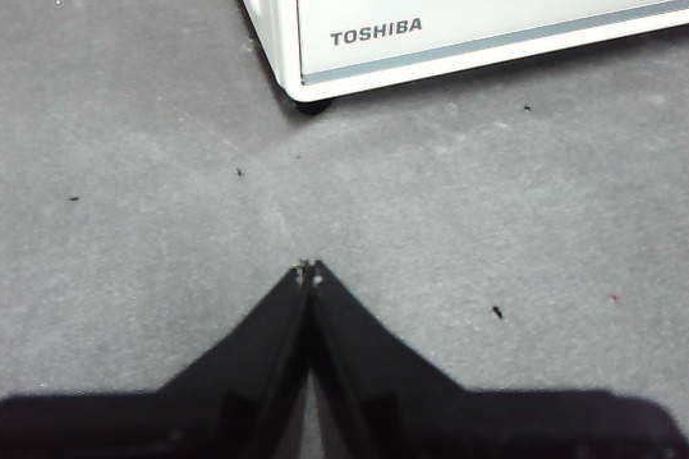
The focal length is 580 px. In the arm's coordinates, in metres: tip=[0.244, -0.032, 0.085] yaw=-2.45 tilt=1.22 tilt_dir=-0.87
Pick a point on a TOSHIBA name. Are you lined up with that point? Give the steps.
TOSHIBA name: pixel (399, 27)
Going straight down, the gripper lands at: (325, 457)
Error right in the picture ~ 0.038 m
Error up in the picture ~ 0.149 m
Picture right, in the arm's axes = (cos(yaw), sin(yaw)) = (cos(-2.45), sin(-2.45)) = (-0.770, -0.638)
Picture up, in the arm's axes = (-sin(yaw), cos(yaw)) = (0.638, -0.770)
Move = error right * picture right + error up * picture up = 0.038 * (-0.770, -0.638) + 0.149 * (0.638, -0.770) = (0.066, -0.139) m
Target = tip + move = (0.244, -0.032) + (0.066, -0.139) = (0.310, -0.171) m
Length of the move = sqrt(0.066**2 + (-0.139)**2) = 0.154 m
Lined up (within 0.02 m)? 0.154 >= 0.02, so no
